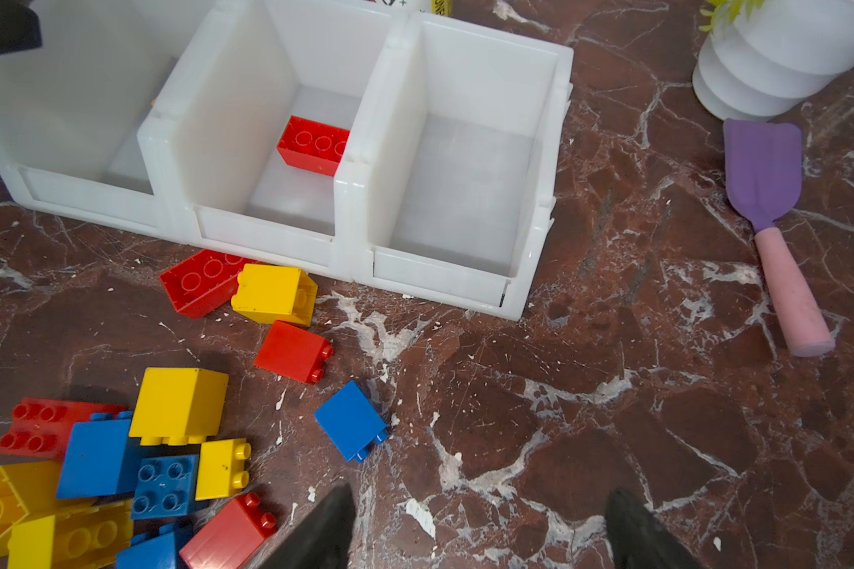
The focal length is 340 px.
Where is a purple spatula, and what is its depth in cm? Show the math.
Pixel: (764, 147)
Opposite edges: (757, 122), (794, 355)
Size in the image = √((794 − 757)² + (355 − 122)²) = 236 px
True size ≈ 19.8 cm
Depth = focal length × true size ÷ size in the image = 340 × 19.8 ÷ 236 = 28.5 cm
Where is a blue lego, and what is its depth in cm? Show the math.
Pixel: (351, 422)
Opposite edges: (331, 397), (368, 446)
Size in the image = √((368 − 331)² + (446 − 397)²) = 61 px
True size ≈ 3.9 cm
Depth = focal length × true size ÷ size in the image = 340 × 3.9 ÷ 61 = 21.7 cm
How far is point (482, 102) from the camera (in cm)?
29.4
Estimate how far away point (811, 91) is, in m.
0.294
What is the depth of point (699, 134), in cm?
33.6
